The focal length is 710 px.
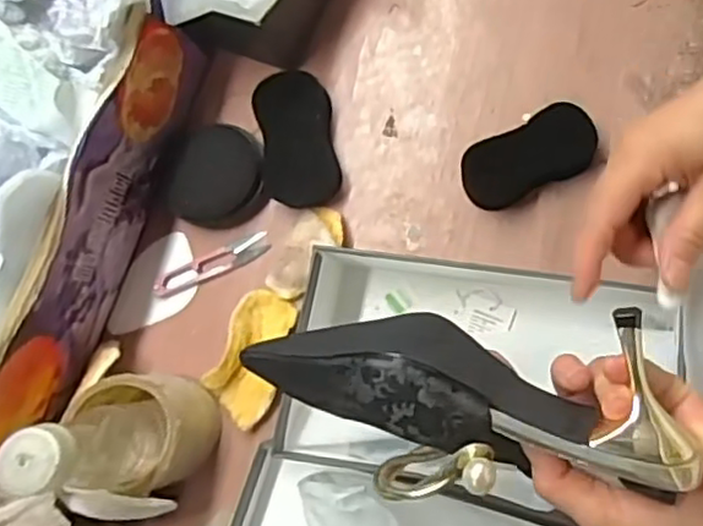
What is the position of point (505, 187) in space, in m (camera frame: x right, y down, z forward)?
(0.142, -0.069, 0.632)

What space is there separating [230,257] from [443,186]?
202 millimetres

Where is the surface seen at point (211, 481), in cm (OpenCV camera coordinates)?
(-10.4, 17.5, 67.6)

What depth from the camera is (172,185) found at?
0.714 m

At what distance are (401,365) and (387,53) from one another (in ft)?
1.407

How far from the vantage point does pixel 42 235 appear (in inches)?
23.16

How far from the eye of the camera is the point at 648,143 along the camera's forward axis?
0.303 m

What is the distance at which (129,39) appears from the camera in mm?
599

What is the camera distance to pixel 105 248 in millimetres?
665

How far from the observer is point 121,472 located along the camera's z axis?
634mm

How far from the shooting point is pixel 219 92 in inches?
28.22

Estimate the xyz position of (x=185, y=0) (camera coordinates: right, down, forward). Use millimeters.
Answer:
(-127, -214, 594)

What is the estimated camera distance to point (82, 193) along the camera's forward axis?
60.8cm

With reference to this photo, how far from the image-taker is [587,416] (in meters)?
0.344

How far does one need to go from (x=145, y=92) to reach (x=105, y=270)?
155 millimetres
